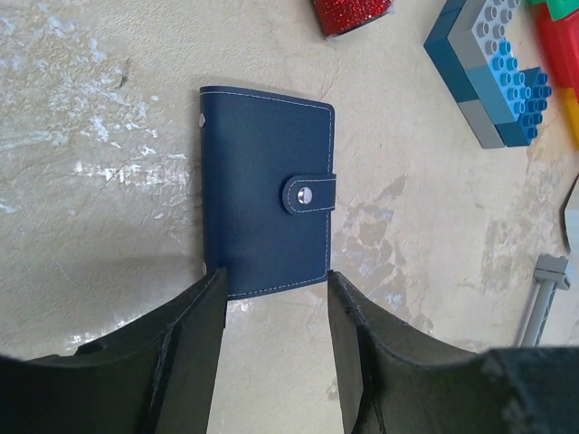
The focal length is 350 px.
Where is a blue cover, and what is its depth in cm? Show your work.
Pixel: (266, 142)
Edges: (267, 92), (269, 292)
Apparent size = √((269 − 267)² + (292 − 92)²) = 200 px
True size ≈ 10.2 cm
Distance = focal length × true size ÷ apparent size = 350 × 10.2 ÷ 200 = 17.8 cm
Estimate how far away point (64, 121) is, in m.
0.142
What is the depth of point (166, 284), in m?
0.173
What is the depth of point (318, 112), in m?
0.194
